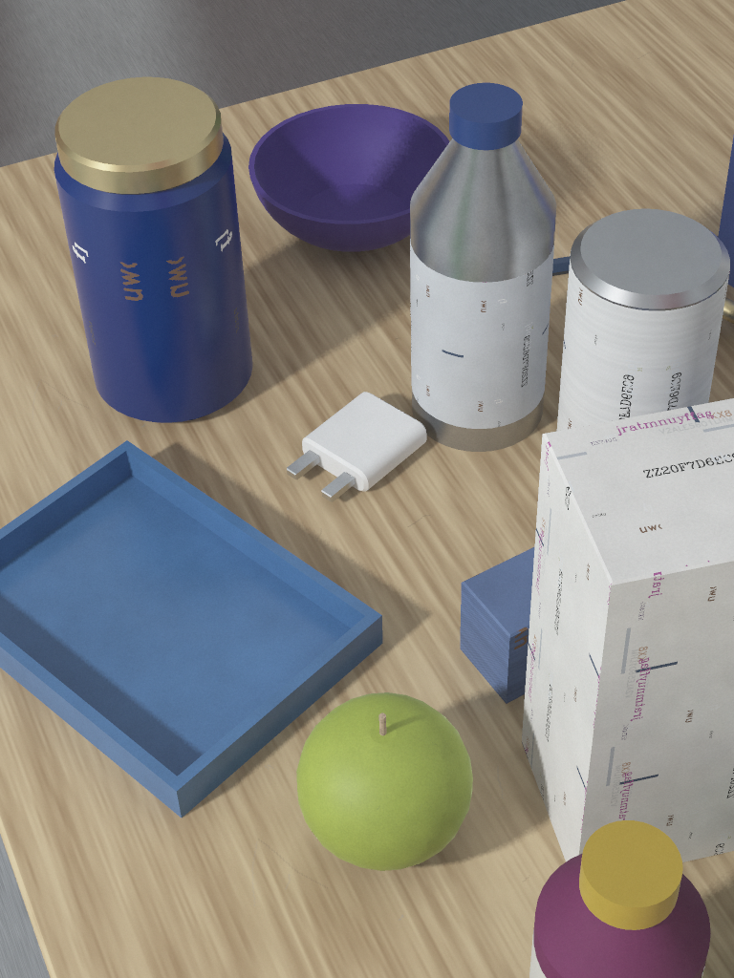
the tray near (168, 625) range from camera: 0.715 metres
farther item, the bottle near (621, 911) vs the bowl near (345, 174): the bowl
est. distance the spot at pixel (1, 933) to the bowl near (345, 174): 0.776 metres
